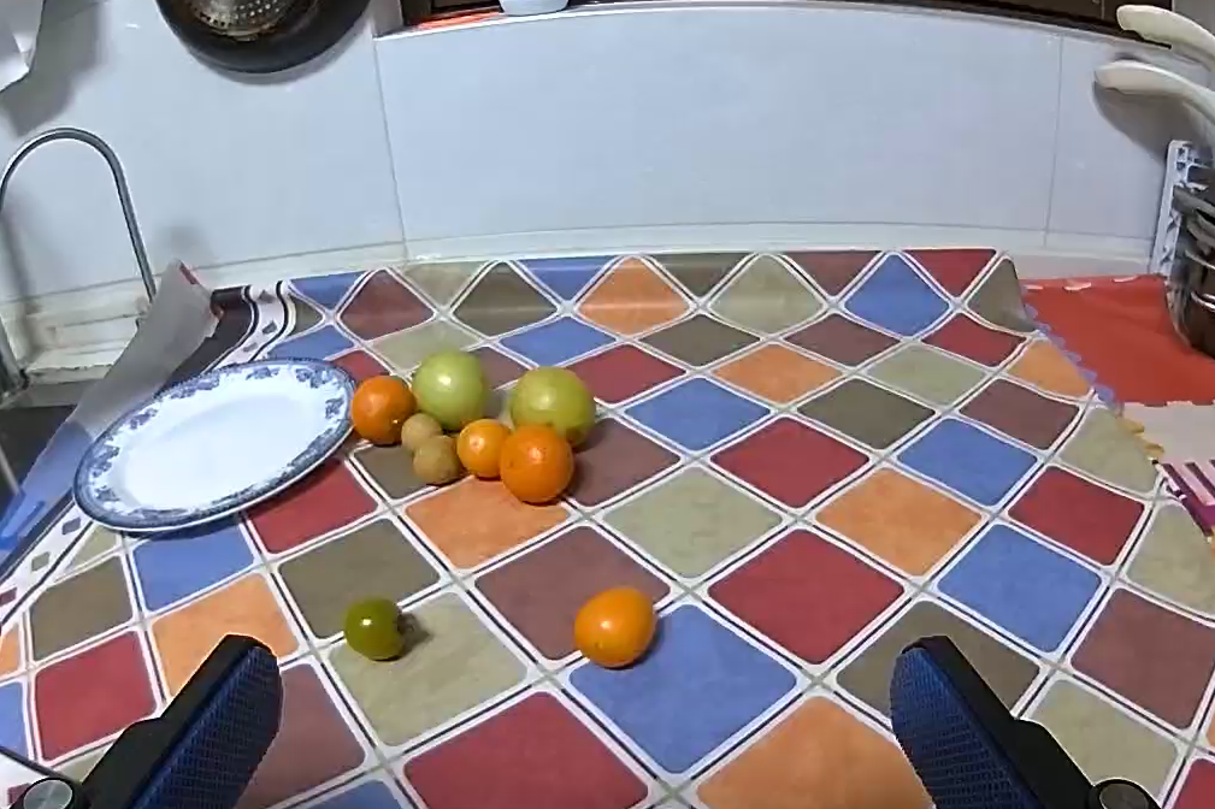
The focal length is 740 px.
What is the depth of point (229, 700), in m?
0.089
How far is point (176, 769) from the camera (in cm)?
7.3
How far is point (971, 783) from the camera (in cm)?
7.9
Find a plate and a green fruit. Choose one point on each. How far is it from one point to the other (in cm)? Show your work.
Plate: pixel (230, 435), depth ≈ 49.1 cm
Green fruit: pixel (452, 387), depth ≈ 45.3 cm
Gap across the image ≈ 17.5 cm
Depth gap = 49.1 - 45.3 = 3.8 cm
Straight-line distance = √(gap across the image² + depth gap²) = √(17.5² + 3.8²) = 17.9 cm
